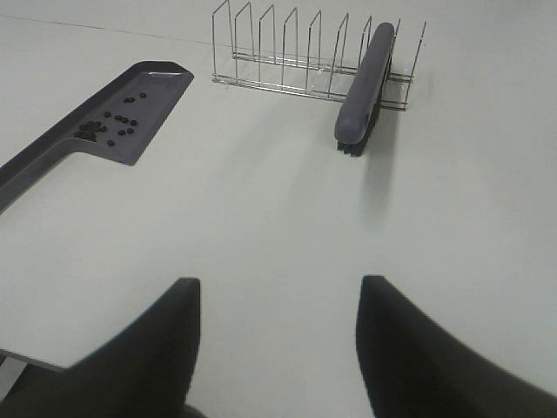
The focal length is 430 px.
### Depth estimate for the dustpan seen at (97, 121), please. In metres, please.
0.590 metres

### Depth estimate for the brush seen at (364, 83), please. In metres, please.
0.455 metres

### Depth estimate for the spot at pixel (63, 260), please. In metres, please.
0.438 metres

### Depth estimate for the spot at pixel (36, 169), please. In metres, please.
0.521 metres

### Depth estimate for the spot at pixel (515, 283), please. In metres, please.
0.428 metres

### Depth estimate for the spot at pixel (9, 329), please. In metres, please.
0.388 metres

